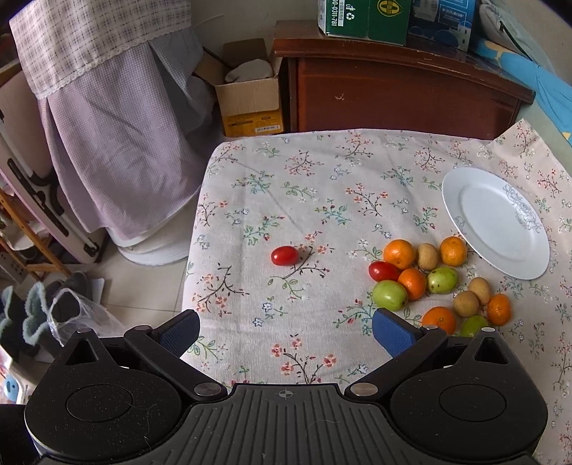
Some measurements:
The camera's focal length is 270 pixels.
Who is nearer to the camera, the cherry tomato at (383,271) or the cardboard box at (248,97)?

cherry tomato

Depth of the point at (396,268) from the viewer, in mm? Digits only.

250

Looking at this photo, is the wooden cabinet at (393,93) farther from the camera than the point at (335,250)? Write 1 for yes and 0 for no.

1

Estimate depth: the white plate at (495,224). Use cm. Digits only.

29.1

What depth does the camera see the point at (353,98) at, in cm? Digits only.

36.1

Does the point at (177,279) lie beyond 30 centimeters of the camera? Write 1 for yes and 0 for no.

1

